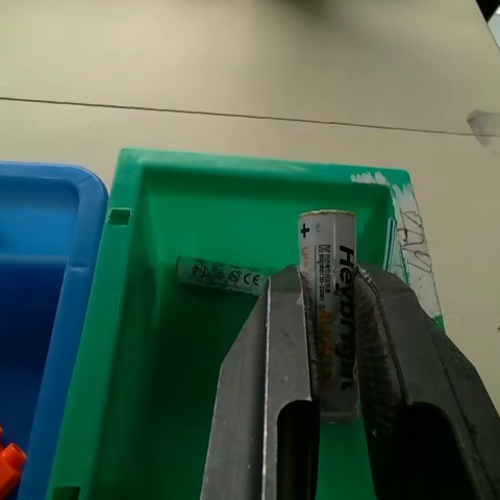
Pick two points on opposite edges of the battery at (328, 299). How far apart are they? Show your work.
Actual size ~ 4.7 cm
Endpoints: (326, 210), (332, 421)
Size in the image = sqrt((332 - 326)**2 + (421 - 210)**2) = 211 px
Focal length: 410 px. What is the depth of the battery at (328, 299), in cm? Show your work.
Depth = focal length * actual size / size in the image = 410 * 4.7 / 211 = 9.1 cm
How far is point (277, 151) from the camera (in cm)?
28.2
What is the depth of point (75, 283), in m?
0.146
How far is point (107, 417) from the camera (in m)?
0.123
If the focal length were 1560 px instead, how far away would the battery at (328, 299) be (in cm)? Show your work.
Depth = focal length * actual size / size in the image = 1560 * 4.7 / 211 = 34.7 cm
